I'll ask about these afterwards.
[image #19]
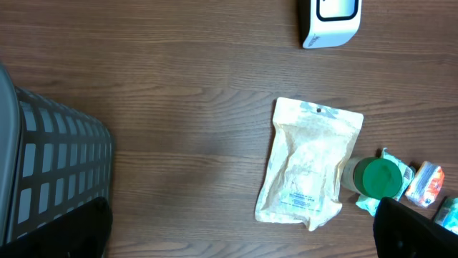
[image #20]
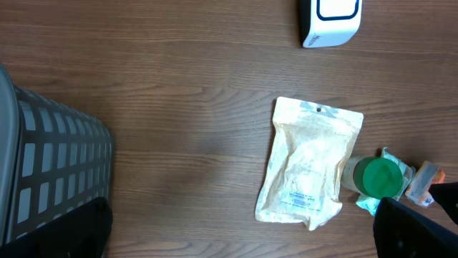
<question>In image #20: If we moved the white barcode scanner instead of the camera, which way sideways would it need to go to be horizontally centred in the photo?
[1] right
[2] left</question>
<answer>[2]</answer>
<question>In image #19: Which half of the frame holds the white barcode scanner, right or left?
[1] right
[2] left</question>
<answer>[1]</answer>
